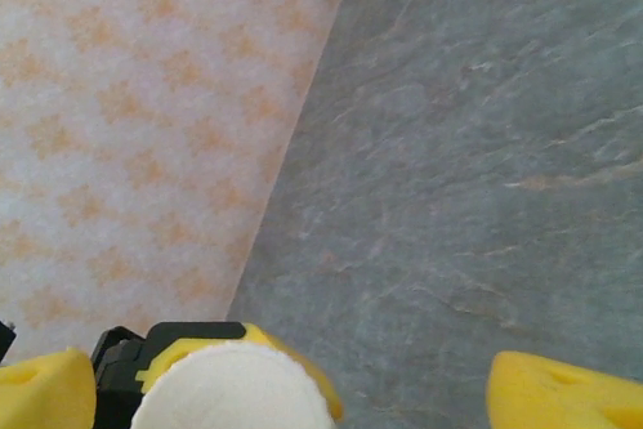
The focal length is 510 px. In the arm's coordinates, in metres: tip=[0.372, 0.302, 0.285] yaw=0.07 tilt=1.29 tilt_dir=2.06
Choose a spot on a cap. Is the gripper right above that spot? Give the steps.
Cap: pixel (232, 428)
Going straight down, the gripper lands at: (328, 382)
Error right in the picture ~ -0.016 m
Error up in the picture ~ -0.007 m
Picture right, in the arm's axes = (cos(yaw), sin(yaw)) = (cos(0.07), sin(0.07)) = (0.998, 0.070)
Picture up, in the arm's axes = (-sin(yaw), cos(yaw)) = (-0.070, 0.998)
Move = error right * picture right + error up * picture up = -0.016 * (0.998, 0.070) + (-0.007) * (-0.070, 0.998) = (-0.015, -0.008) m
Goal = tip + move = (0.372, 0.302) + (-0.015, -0.008) = (0.357, 0.294) m
Length of the move = sqrt((-0.015)**2 + (-0.008)**2) = 0.017 m
Lined up (within 0.02 m)? 0.017 < 0.02, so yes
